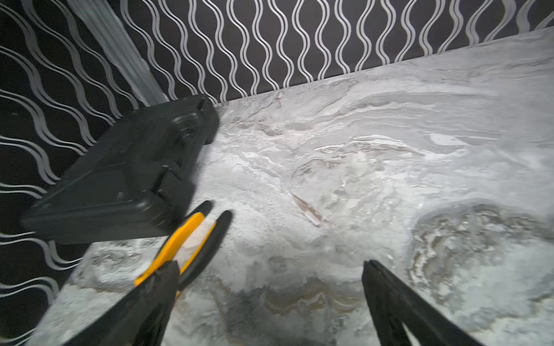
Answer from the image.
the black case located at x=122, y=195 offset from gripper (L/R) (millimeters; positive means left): 160
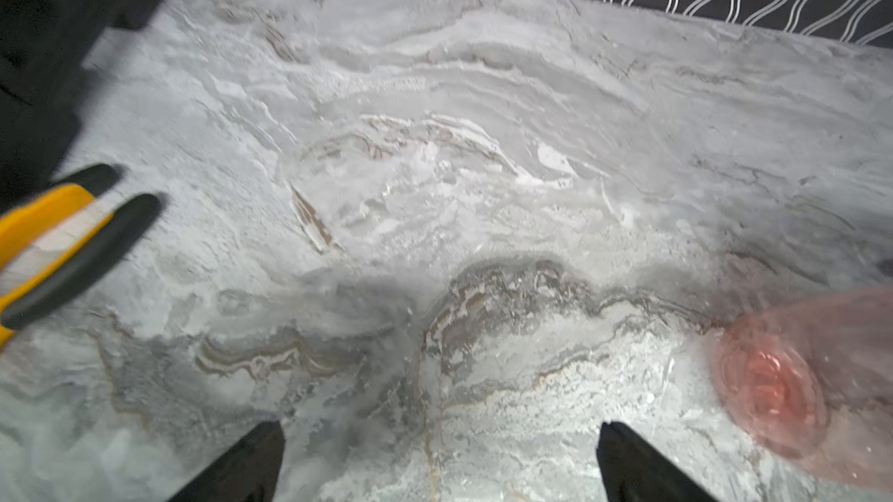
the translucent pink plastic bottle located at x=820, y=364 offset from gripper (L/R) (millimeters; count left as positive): -250
